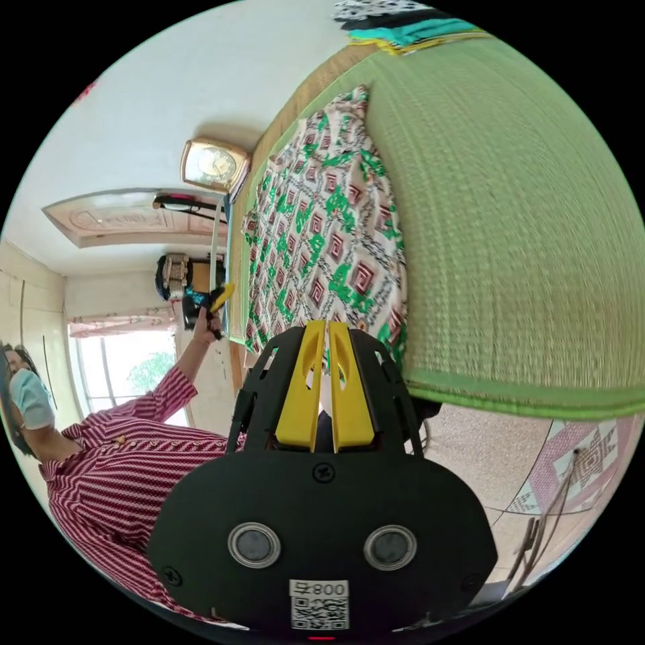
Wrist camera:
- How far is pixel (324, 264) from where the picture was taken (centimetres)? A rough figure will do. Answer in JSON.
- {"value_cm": 33}
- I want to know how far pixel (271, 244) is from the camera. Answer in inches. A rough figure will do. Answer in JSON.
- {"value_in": 20}
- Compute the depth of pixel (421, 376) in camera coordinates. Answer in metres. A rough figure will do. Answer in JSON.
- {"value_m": 0.20}
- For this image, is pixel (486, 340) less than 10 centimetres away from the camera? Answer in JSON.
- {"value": false}
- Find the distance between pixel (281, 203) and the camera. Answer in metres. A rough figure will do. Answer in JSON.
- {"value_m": 0.45}
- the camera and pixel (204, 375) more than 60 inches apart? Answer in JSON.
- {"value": true}
